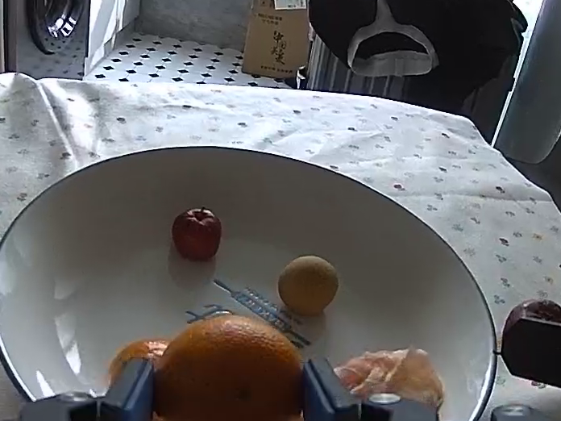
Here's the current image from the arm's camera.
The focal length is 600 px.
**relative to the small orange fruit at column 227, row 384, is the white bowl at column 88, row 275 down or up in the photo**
up

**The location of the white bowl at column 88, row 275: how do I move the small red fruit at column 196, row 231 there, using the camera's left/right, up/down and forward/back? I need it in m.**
left 0.047, down 0.019, back 0.025

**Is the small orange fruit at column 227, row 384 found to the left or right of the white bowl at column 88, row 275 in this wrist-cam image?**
right

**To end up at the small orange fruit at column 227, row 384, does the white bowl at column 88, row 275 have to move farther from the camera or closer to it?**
closer

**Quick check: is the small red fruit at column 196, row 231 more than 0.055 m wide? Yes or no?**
no

